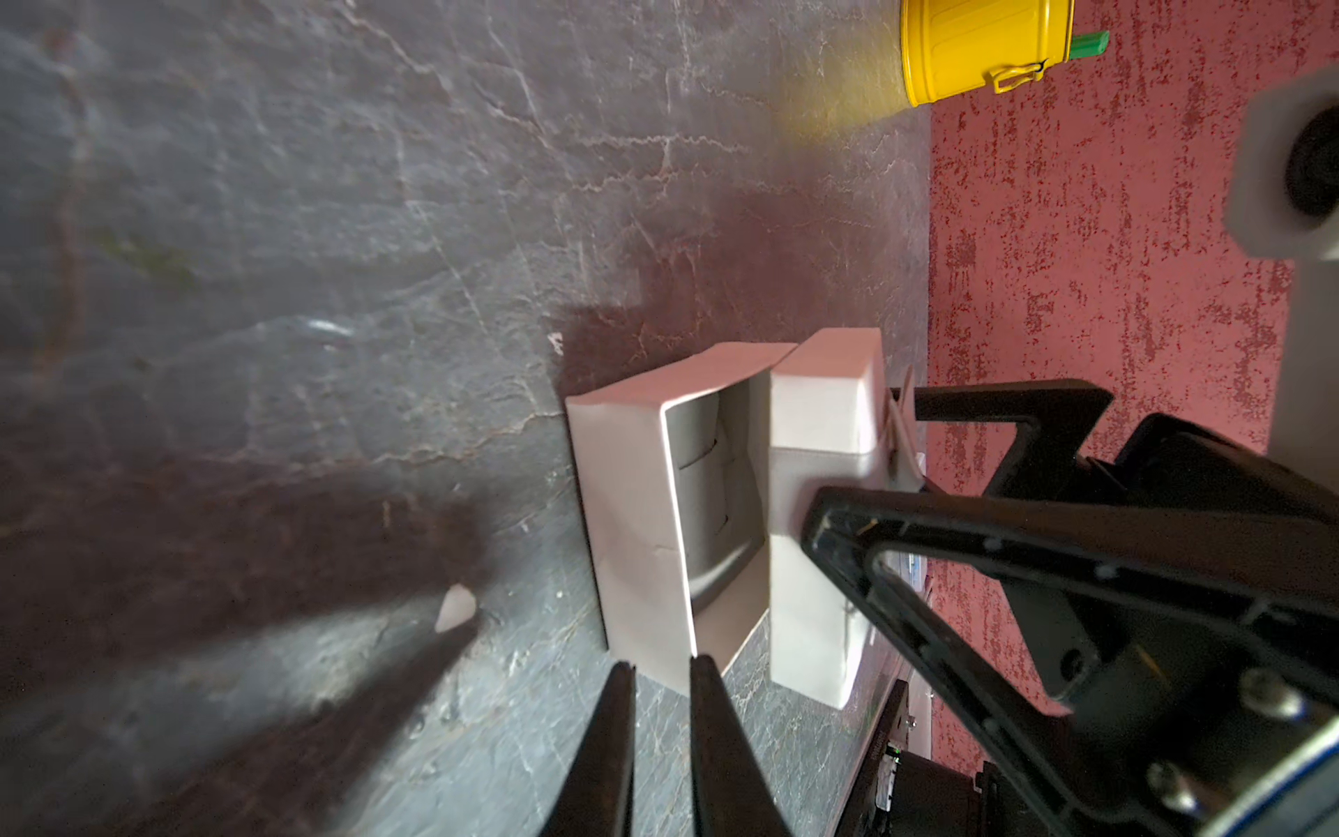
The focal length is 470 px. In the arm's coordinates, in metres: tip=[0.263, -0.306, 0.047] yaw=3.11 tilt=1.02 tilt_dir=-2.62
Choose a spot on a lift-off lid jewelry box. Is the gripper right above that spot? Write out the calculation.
Lift-off lid jewelry box: pixel (637, 522)
Going straight down, the gripper lands at: (547, 633)
Error right in the picture ≈ 0.009 m
Error up in the picture ≈ 0.026 m
Picture right, in the arm's axes = (cos(yaw), sin(yaw)) = (cos(3.11), sin(3.11)) = (-1.000, 0.032)
Picture up, in the arm's axes = (-sin(yaw), cos(yaw)) = (-0.032, -1.000)
Move = error right × picture right + error up × picture up = 0.009 × (-1.000, 0.032) + 0.026 × (-0.032, -1.000) = (-0.010, -0.026) m
Target = tip + move = (0.263, -0.306) + (-0.010, -0.026) = (0.253, -0.332) m
Length of the move = √((-0.010)² + (-0.026)²) = 0.028 m
Lined up (within 0.02 m)? 0.028 ≥ 0.02, so no
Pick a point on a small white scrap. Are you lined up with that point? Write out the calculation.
Small white scrap: pixel (454, 608)
Going straight down, the gripper lands at: (547, 633)
Error right in the picture ≈ -0.024 m
Error up in the picture ≈ 0.013 m
Picture right, in the arm's axes = (cos(yaw), sin(yaw)) = (cos(3.11), sin(3.11)) = (-1.000, 0.032)
Picture up, in the arm's axes = (-sin(yaw), cos(yaw)) = (-0.032, -1.000)
Move = error right × picture right + error up × picture up = -0.024 × (-1.000, 0.032) + 0.013 × (-0.032, -1.000) = (0.024, -0.014) m
Target = tip + move = (0.263, -0.306) + (0.024, -0.014) = (0.287, -0.320) m
Length of the move = √(0.024² + (-0.014)²) = 0.028 m
Lined up (within 0.02 m)? 0.028 ≥ 0.02, so no
